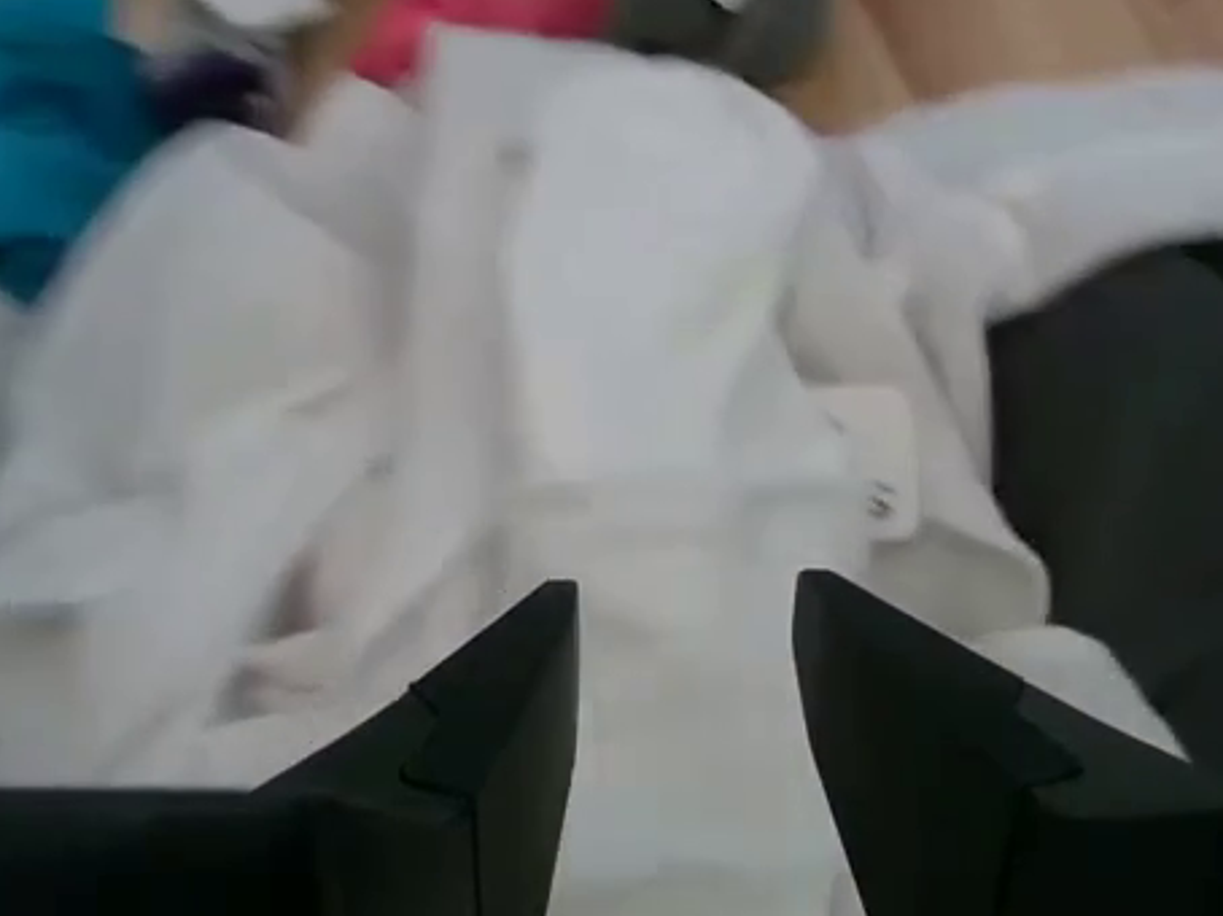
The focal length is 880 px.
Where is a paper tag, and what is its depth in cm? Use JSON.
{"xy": [868, 410], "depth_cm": 18.9}
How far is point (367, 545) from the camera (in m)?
0.210
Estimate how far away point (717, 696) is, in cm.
14.6
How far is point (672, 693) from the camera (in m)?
0.147
